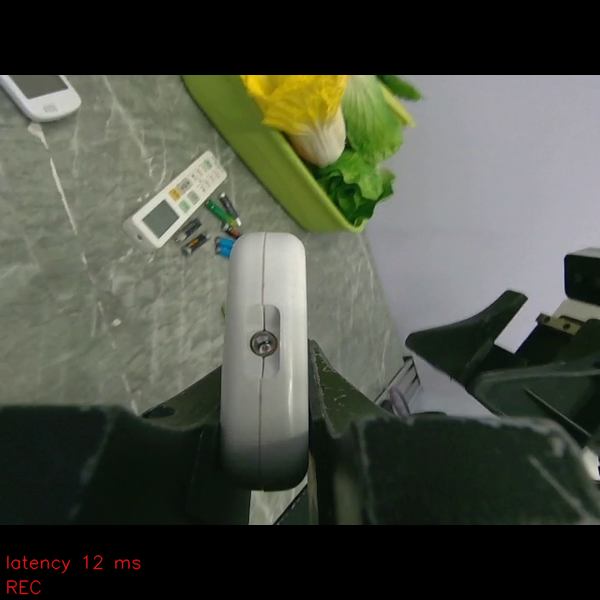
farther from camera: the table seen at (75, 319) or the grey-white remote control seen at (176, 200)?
The grey-white remote control
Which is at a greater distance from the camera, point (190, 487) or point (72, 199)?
Point (72, 199)
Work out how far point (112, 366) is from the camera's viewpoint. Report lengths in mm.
About 293 millimeters
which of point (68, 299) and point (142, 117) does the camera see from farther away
Point (142, 117)
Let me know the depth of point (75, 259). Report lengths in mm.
About 286 millimeters
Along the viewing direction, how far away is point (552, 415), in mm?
About 225 millimeters
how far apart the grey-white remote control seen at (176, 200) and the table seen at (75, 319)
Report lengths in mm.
About 148 millimeters
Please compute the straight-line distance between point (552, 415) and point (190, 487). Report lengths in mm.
About 257 millimeters
